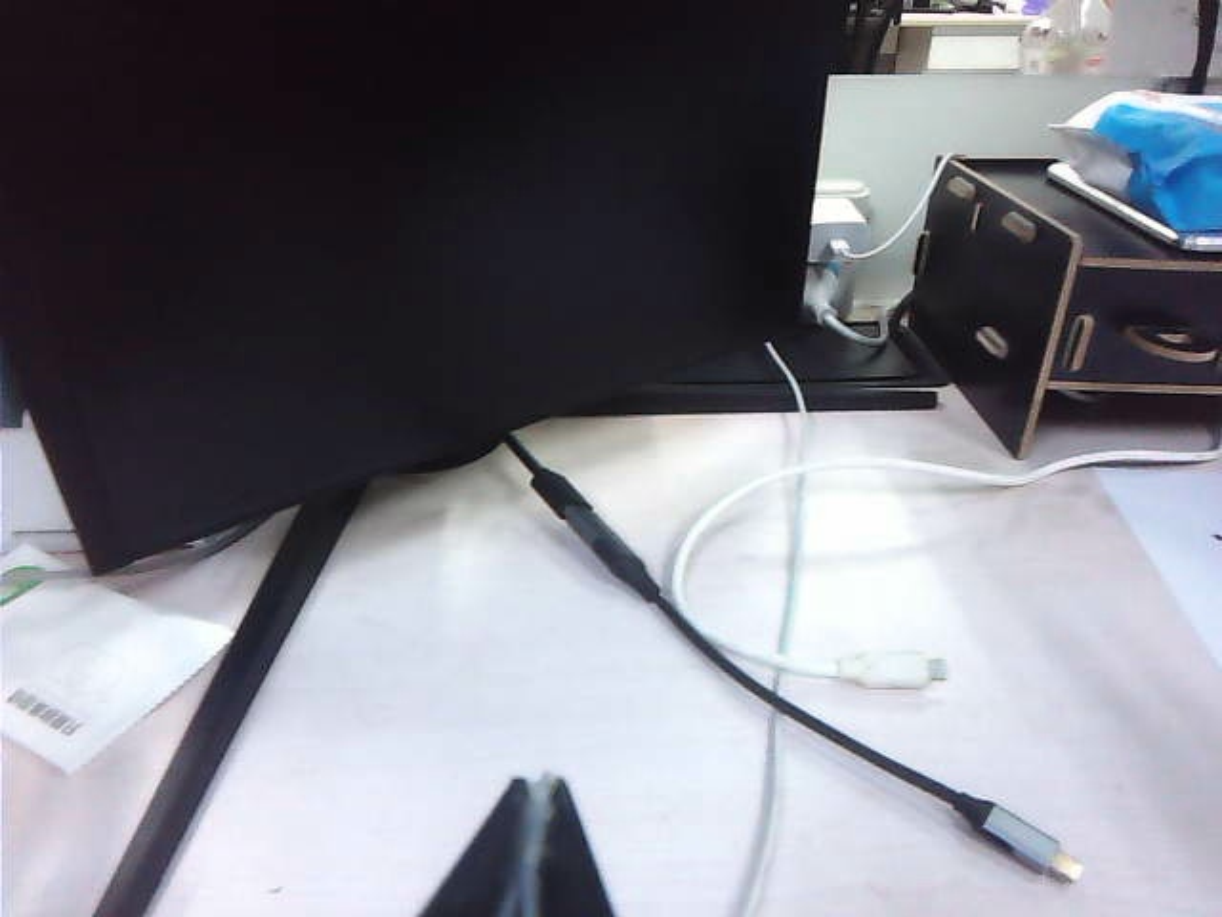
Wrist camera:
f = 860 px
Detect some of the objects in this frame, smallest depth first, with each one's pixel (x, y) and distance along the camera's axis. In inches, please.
black monitor: [258, 256], 11.4 in
white paper packet: [83, 661], 12.8 in
blue wipes package: [1173, 146], 16.3 in
black wooden desk organizer: [1026, 289], 17.8 in
white power adapter: [841, 220], 22.0 in

